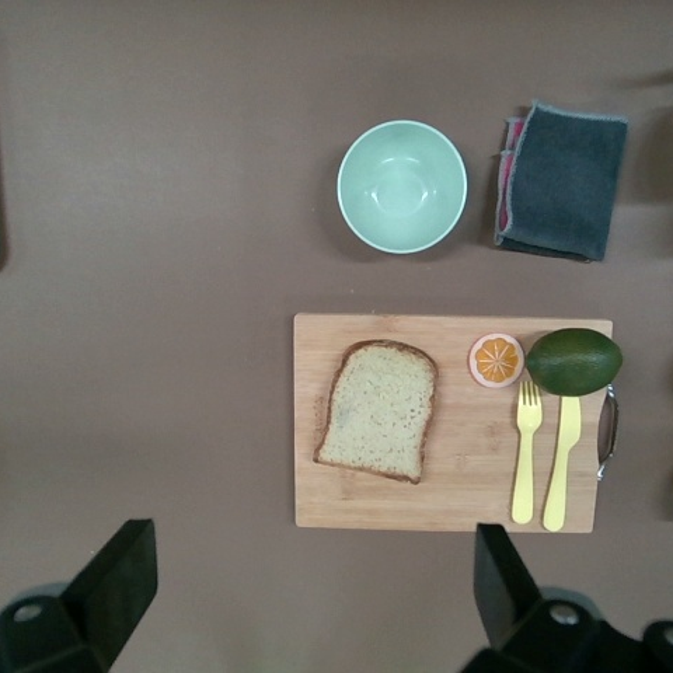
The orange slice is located 0.43 m from the end effector's fingertips.
